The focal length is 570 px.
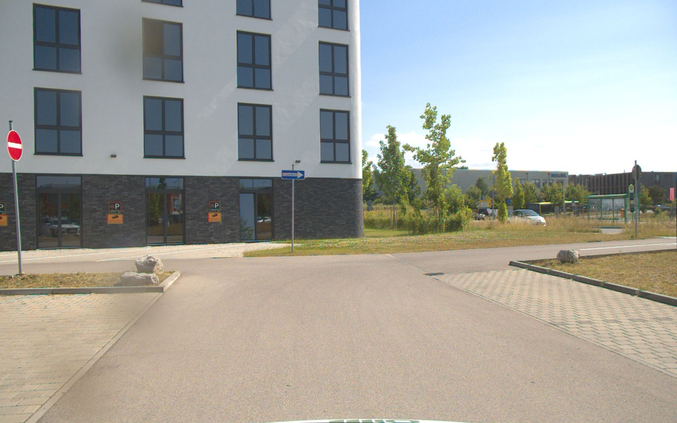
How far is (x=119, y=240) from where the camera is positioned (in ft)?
77.9

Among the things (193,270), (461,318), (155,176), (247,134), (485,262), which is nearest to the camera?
(461,318)

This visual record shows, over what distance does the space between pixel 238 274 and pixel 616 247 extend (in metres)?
12.3

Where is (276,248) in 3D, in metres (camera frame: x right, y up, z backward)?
(-2.59, -1.49, -22.07)

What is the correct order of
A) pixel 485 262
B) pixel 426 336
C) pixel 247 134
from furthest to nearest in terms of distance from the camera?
pixel 247 134
pixel 485 262
pixel 426 336

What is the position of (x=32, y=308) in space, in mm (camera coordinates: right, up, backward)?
(-4919, -1514, -9008)

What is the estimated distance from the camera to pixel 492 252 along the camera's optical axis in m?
18.6

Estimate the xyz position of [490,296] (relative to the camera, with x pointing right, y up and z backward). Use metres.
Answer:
(2.68, -1.55, -10.43)

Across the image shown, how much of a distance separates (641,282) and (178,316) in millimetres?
9155

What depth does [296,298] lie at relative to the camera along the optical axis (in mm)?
10162

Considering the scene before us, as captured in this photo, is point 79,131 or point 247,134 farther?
point 247,134

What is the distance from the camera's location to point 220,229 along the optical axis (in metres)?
25.6

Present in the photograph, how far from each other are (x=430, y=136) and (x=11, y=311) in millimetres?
25590

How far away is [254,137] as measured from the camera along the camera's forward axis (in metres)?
26.5

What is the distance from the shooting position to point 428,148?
3179 cm

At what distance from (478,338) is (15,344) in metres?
5.53

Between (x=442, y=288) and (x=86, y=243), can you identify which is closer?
(x=442, y=288)

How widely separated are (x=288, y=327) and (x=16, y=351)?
3161 millimetres

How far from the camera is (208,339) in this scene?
6.90 metres

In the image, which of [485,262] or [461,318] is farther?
[485,262]

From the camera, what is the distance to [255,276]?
525 inches

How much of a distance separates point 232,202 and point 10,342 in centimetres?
1928

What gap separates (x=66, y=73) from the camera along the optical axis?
22688 mm
